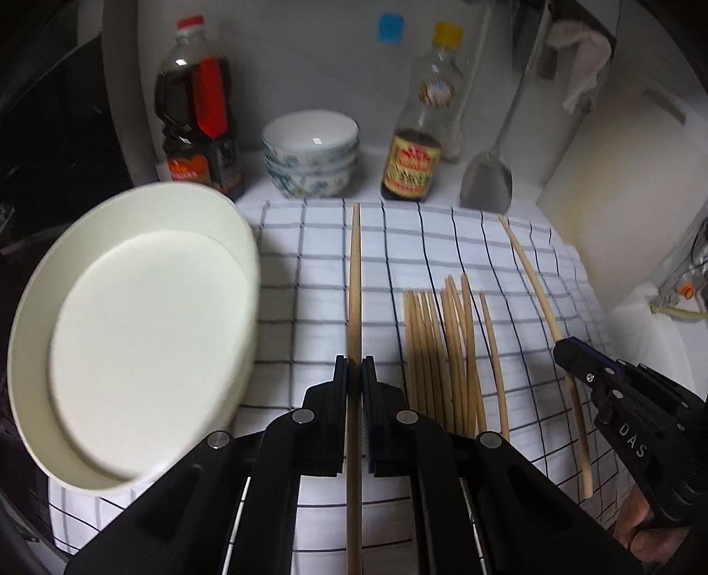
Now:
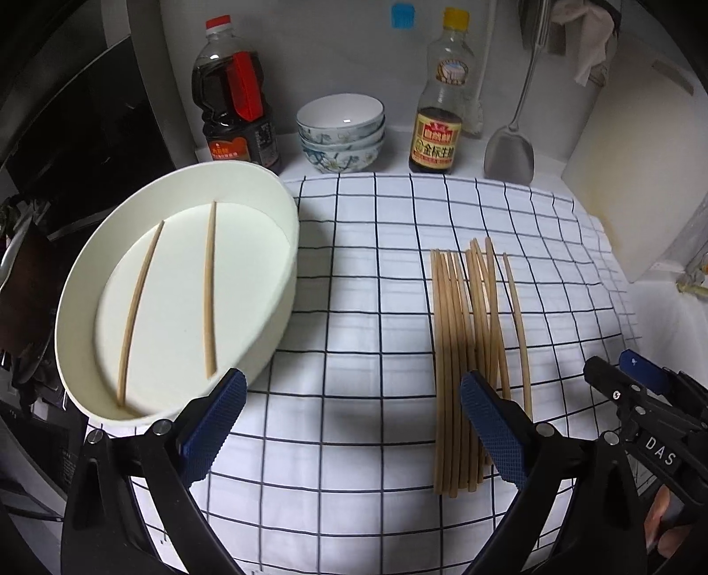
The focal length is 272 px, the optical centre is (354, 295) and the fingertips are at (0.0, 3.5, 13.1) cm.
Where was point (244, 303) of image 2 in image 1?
[200, 352]
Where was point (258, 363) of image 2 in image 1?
[220, 424]
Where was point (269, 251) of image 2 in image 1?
[227, 290]
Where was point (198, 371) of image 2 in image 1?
[164, 432]
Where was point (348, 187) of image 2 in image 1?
[315, 216]
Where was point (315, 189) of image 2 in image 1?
[279, 218]
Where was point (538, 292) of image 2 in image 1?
[516, 331]
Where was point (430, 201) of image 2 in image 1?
[403, 233]
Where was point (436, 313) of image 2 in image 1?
[410, 362]
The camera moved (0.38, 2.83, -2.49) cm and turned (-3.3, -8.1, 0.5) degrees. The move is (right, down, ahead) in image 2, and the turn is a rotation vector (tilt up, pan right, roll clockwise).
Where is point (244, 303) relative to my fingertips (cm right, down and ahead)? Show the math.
Match in image 1: (200, 352)
Lens distortion: too large to triangulate
Depth by eye ~ 22.9 cm
Right of the camera ~ -9.8 cm
Down from the camera ~ 0.7 cm
Offset = (right, down, depth) - fingertips = (-9.8, 0.7, 22.9) - (0.0, 3.5, 13.1) = (-9.8, -2.8, 9.8) cm
Is that point where the fingertips would close? no
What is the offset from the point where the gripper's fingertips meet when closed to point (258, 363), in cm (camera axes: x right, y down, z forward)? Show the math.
Match in image 1: (220, 424)
Lens distortion: too large to triangulate
Depth by eye ~ 18.0 cm
Right of the camera ~ -6.8 cm
Down from the camera ~ 4.8 cm
Offset = (right, down, depth) - fingertips = (-6.8, 4.8, 18.0) - (0.0, 3.5, 13.1) = (-6.8, 1.3, 4.9) cm
Is that point where the fingertips would close? no
